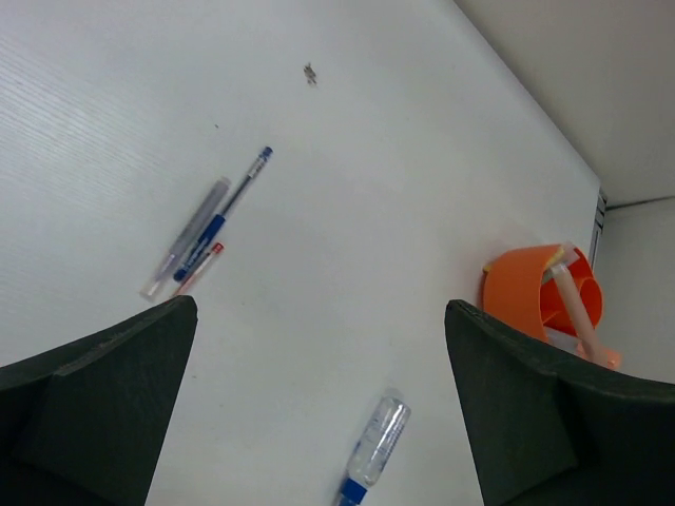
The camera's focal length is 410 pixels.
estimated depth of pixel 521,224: 63.0 cm
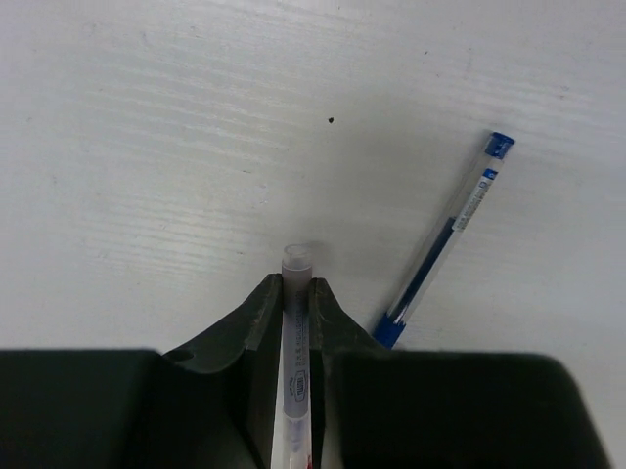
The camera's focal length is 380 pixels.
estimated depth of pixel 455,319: 16.6 cm
